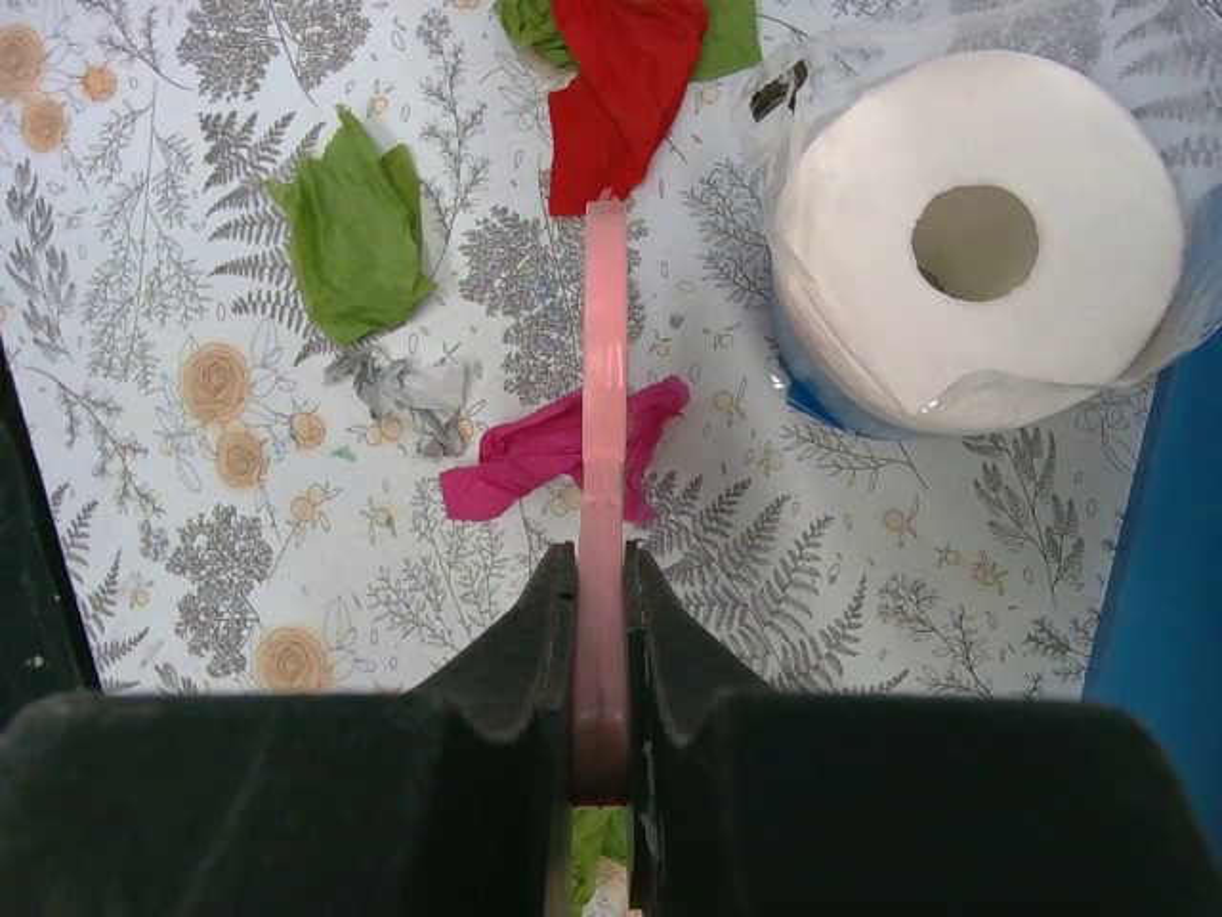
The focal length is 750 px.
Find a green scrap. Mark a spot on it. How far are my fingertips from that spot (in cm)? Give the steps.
Where the fingertips would meet: at (604, 563), depth ≈ 14.9 cm
Green scrap: at (350, 205), depth ≈ 34.8 cm
Forward = object depth - fingertip depth = 34.8 - 14.9 = 19.9 cm
Right of the fingertips ≈ -12.0 cm
Down from the fingertips ≈ -14.1 cm
Total distance = √(forward² + right² + down²) = √(19.9² + (-12.0)² + (-14.1)²) = 27.2 cm
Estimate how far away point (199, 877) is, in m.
0.030
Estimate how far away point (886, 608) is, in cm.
31.7
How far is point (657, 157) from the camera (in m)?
0.337
